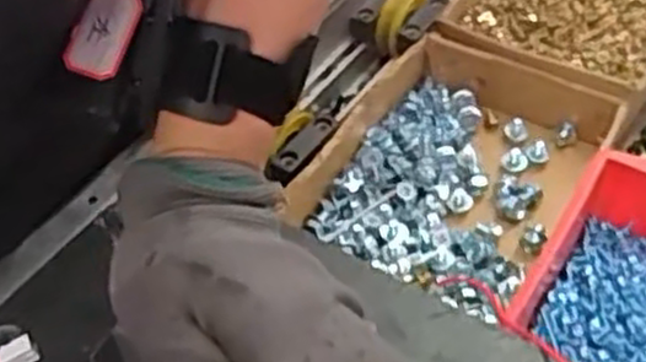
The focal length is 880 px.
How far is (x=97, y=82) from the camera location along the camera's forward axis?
350 mm

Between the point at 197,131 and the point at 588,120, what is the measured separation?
0.343 metres

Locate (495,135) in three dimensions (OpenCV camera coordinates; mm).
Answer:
(116, -31, 602)

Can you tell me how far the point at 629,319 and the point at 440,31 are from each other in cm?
23.2

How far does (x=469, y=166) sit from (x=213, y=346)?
0.316 metres

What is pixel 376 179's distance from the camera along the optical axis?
0.551m

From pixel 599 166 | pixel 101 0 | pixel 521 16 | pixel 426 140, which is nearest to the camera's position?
pixel 101 0

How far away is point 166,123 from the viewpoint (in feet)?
1.091

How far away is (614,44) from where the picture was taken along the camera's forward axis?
0.639m

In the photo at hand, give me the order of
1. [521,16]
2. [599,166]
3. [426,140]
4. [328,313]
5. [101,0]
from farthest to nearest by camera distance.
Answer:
1. [521,16]
2. [426,140]
3. [599,166]
4. [101,0]
5. [328,313]

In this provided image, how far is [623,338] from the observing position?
1.550 feet

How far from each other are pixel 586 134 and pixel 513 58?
0.069 m

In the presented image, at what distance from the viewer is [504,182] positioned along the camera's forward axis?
560 mm

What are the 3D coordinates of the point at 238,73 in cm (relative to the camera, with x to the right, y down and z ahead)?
(-3.1, -4.0, 32.4)

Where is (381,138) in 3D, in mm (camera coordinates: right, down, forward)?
(38, -28, 575)

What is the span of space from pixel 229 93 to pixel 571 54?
1.212ft

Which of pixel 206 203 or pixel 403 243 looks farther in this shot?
pixel 403 243

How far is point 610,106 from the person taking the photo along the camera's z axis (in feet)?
1.888

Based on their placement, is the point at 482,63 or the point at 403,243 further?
the point at 482,63

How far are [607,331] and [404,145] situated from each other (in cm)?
17.6

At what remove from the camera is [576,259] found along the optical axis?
0.521 metres

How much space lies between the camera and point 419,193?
550 mm
